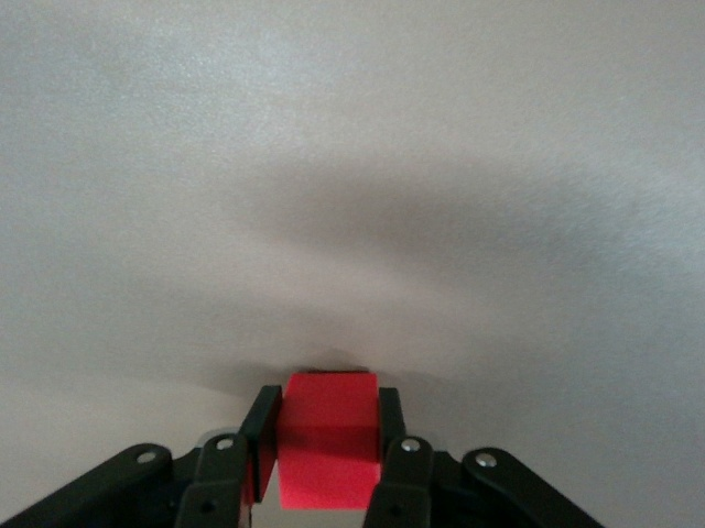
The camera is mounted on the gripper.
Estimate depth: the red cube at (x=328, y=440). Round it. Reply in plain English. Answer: The range from the camera to the red cube at (x=328, y=440) is 14 centimeters.
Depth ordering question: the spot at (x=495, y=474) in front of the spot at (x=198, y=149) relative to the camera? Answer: yes
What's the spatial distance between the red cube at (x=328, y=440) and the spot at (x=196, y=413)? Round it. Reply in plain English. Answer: The red cube at (x=328, y=440) and the spot at (x=196, y=413) sit about 6 centimeters from each other.
